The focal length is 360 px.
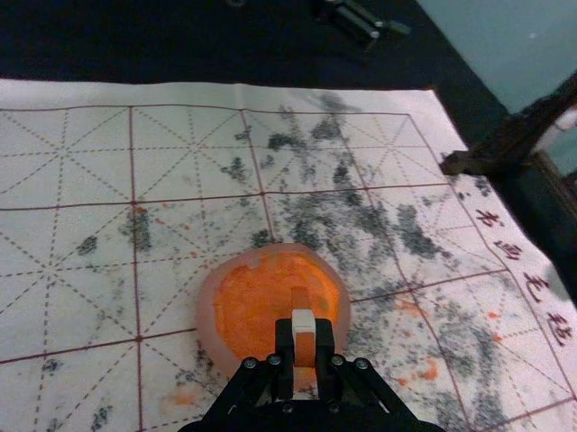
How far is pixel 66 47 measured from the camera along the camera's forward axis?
33.1 cm

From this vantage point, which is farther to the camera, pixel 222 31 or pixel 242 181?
pixel 222 31

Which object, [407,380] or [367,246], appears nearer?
[407,380]

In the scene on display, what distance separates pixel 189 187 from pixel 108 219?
63mm

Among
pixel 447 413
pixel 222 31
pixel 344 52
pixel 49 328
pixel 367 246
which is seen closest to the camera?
pixel 49 328

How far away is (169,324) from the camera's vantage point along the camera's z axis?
0.222 metres

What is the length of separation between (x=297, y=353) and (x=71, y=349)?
5.55 inches

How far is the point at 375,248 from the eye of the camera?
29.2 centimetres

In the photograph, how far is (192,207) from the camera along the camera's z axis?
0.272 m

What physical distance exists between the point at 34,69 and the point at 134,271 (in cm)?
21.6

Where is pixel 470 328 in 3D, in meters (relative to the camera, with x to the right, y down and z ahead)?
(0.138, 0.085, 0.266)

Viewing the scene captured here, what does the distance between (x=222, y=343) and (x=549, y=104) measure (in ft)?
1.060

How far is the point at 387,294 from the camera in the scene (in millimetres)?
271

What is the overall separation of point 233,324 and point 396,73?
379 mm

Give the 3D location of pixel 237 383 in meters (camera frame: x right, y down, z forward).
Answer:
(-0.017, 0.057, 0.120)

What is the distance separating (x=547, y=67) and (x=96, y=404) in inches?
21.54

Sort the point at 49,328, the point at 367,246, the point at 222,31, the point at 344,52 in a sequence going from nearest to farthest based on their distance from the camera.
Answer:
the point at 49,328
the point at 367,246
the point at 222,31
the point at 344,52

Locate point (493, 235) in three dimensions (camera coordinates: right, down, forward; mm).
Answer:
(195, 18, 331)

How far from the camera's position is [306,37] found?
0.441 meters

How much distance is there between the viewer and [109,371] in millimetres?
200

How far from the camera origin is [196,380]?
208 millimetres

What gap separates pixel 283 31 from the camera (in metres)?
0.435

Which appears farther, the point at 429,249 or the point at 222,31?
the point at 222,31
